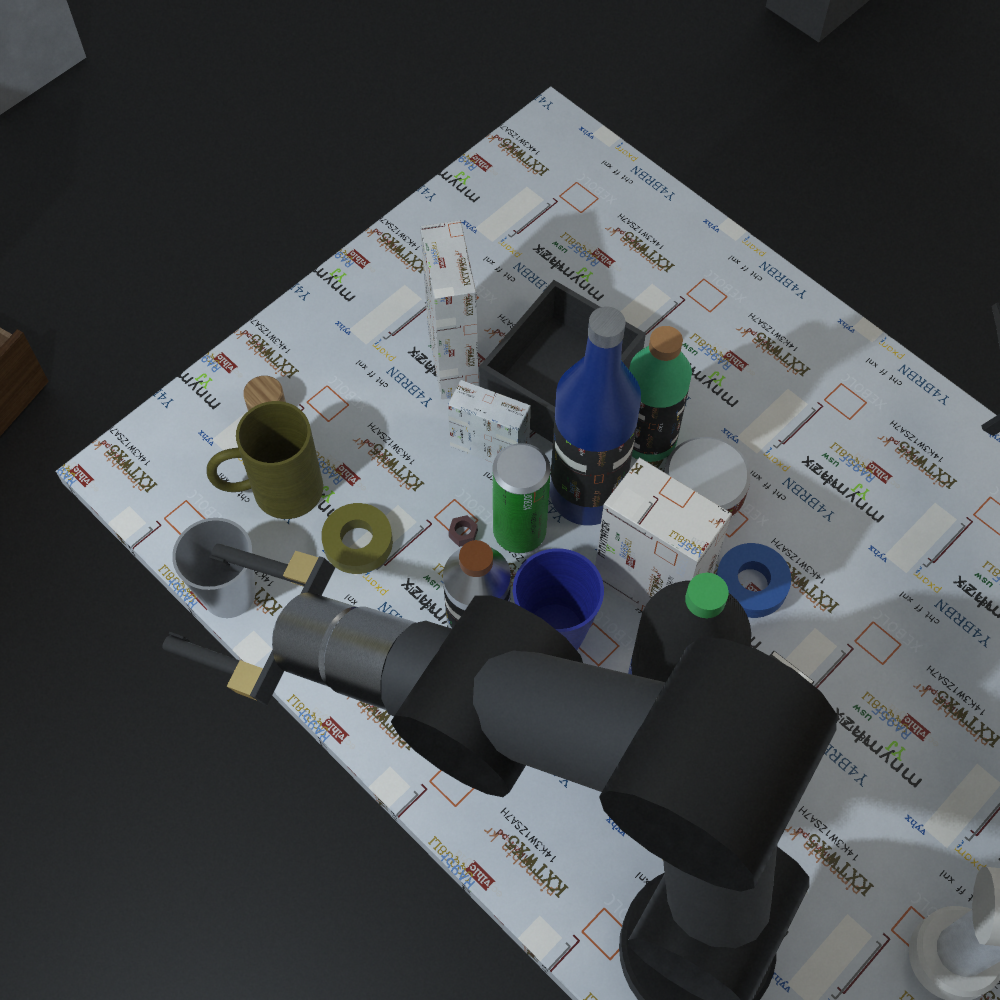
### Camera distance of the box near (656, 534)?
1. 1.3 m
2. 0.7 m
1. 1.3 m

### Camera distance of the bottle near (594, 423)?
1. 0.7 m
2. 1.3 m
2. 1.3 m

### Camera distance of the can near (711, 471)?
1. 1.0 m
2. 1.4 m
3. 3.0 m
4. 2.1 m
2. 1.4 m

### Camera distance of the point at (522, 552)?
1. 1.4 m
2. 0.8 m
1. 1.4 m

